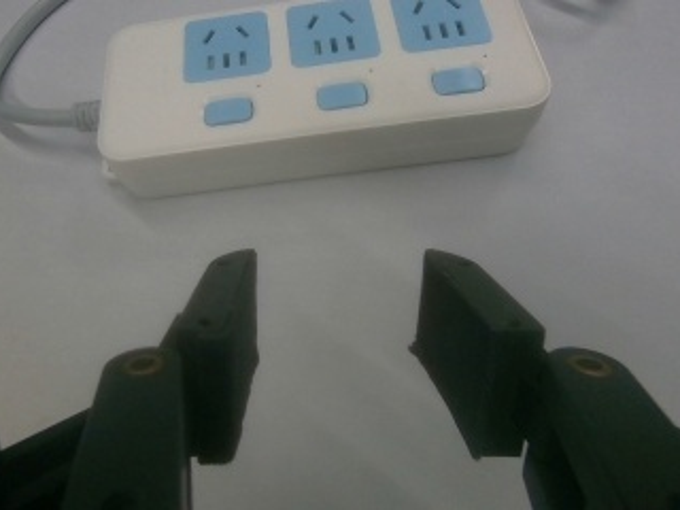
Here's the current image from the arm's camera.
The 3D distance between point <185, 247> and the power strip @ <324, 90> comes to 3.2 in.
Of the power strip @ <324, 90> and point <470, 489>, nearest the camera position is point <470, 489>.
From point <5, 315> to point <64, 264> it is 1.1 in.
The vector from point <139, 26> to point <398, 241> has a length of 5.6 in.
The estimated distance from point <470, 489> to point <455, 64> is 5.7 in.
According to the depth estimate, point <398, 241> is 7.1 in from the camera.
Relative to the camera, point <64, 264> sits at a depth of 7.0 in.
